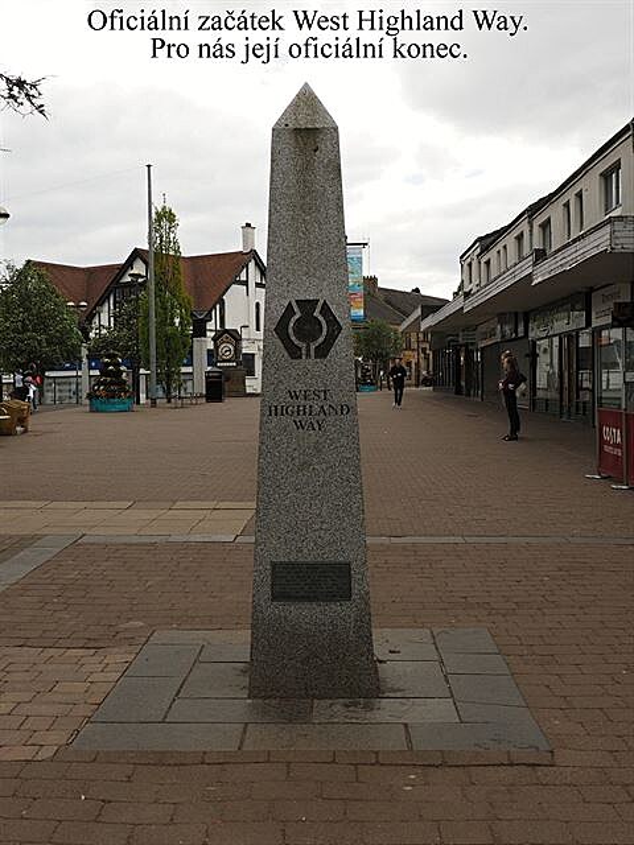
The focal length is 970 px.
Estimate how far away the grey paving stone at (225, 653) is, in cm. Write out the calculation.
Edge pixels: (201, 653), (249, 654)
Physical size ≈ 26.4 cm
Size in pixels = √((249 - 201)² + (654 - 653)²) = 48 px
Distance = focal length × physical size / size in pixels = 970 × 26.4 / 48 = 533.5 cm
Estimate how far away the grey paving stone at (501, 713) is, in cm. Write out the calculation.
Edge pixels: (458, 711), (532, 718)
Physical size ≈ 34.3 cm
Size in pixels = √((532 - 458)² + (718 - 711)²) = 74 px
Distance = focal length × physical size / size in pixels = 970 × 34.3 / 74 = 449.6 cm
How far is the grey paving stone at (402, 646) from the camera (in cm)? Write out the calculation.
Edge pixels: (374, 646), (435, 647)
Physical size ≈ 34.6 cm
Size in pixels = √((435 - 374)² + (647 - 646)²) = 61 px
Distance = focal length × physical size / size in pixels = 970 × 34.6 / 61 = 550.2 cm
